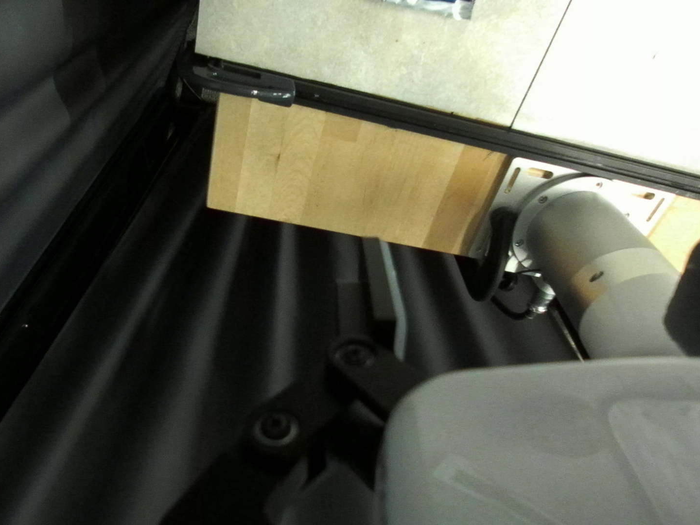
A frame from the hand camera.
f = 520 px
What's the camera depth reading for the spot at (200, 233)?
About 87.3 centimetres
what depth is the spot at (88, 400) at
About 57.5 centimetres
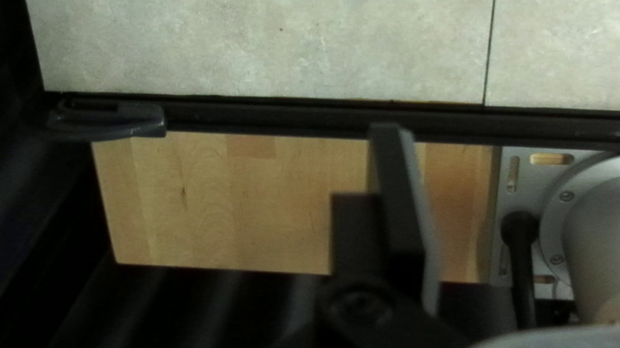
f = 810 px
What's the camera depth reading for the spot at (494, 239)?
About 58.5 centimetres
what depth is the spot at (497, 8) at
About 49.6 centimetres
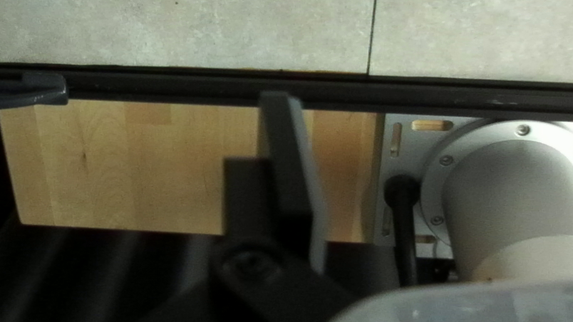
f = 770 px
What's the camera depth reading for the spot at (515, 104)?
About 54.4 centimetres
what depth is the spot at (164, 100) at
About 54.4 centimetres
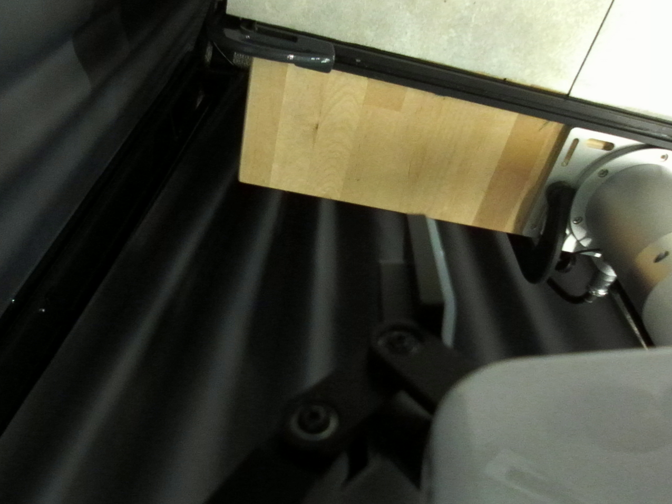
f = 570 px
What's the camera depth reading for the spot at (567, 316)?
About 78.7 centimetres
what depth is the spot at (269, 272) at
About 78.5 centimetres
